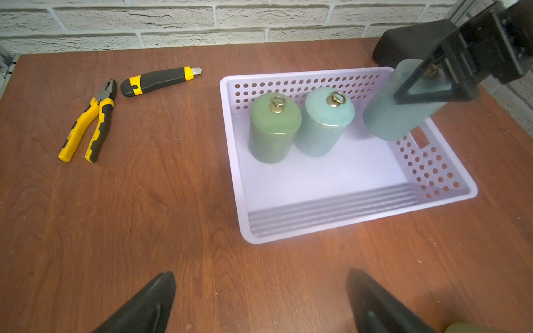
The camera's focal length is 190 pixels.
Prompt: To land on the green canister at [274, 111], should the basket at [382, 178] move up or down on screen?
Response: up

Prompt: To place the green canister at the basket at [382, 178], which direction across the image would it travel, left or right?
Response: right

